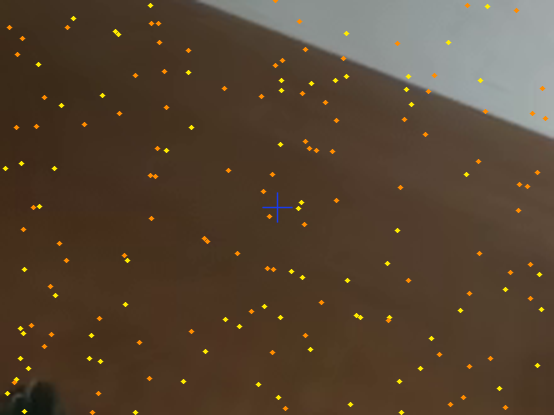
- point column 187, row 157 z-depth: 482 millimetres
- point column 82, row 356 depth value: 355 millimetres
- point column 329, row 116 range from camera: 555 millimetres
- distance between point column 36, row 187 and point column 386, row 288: 177 millimetres
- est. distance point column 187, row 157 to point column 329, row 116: 115 millimetres
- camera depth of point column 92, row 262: 400 millimetres
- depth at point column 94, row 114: 498 millimetres
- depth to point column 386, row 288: 420 millimetres
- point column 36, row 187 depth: 435 millimetres
